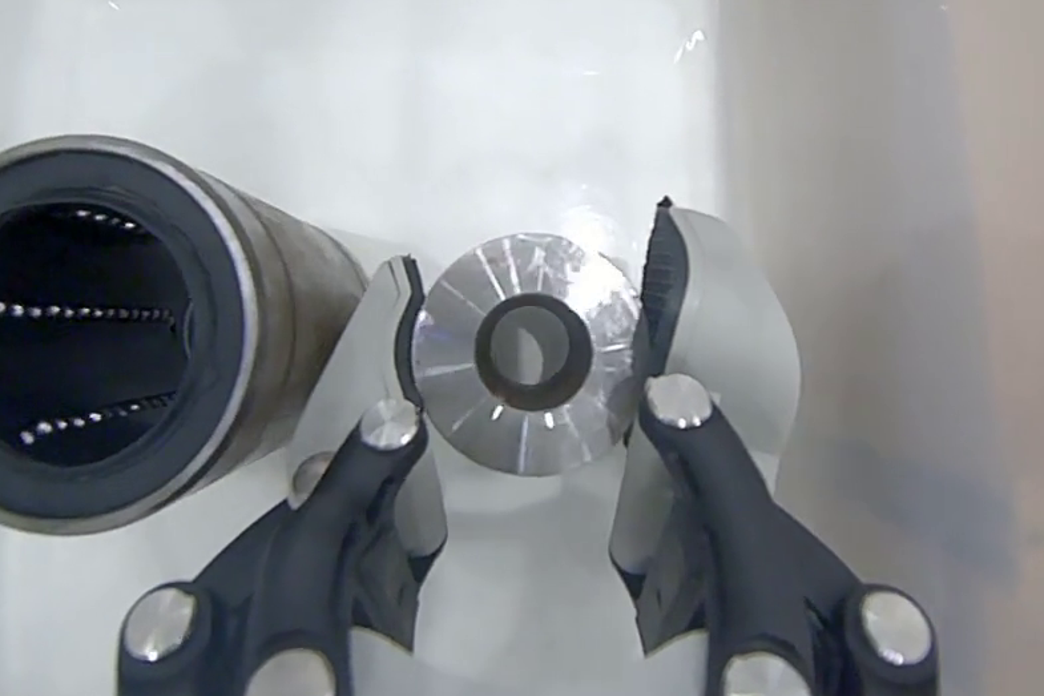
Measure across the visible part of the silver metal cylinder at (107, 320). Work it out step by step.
True size ≈ 5.1 cm
Opposite edges: (6, 524), (185, 165)
Size in the image = sqrt((185 - 6)^2 + (524 - 165)^2) = 401 px
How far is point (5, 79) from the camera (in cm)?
14.8
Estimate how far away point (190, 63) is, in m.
0.153
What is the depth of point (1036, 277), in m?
0.069
